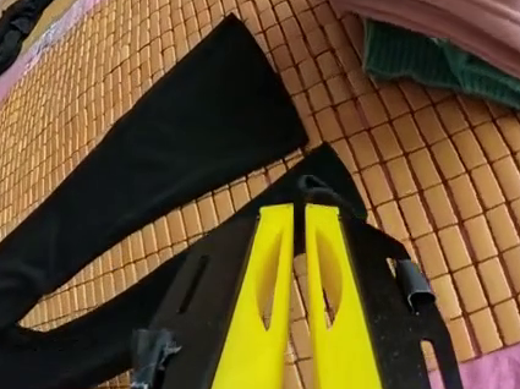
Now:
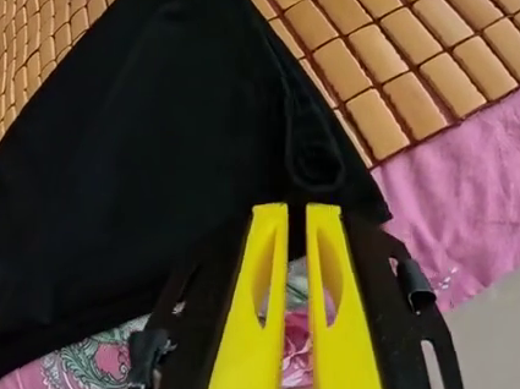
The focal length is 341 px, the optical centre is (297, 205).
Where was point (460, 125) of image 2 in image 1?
[481, 357]
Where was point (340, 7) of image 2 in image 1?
[429, 255]
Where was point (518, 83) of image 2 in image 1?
out of view
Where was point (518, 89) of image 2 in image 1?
out of view
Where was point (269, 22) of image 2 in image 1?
hidden
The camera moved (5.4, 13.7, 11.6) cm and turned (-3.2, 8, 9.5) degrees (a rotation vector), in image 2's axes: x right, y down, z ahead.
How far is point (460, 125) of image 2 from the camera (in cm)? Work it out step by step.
In image 1: (481, 357)
Lens distortion: too large to triangulate
Estimated depth: about 17.3 cm
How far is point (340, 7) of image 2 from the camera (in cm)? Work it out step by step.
In image 1: (429, 255)
Lens distortion: too large to triangulate
Estimated depth: about 19.6 cm
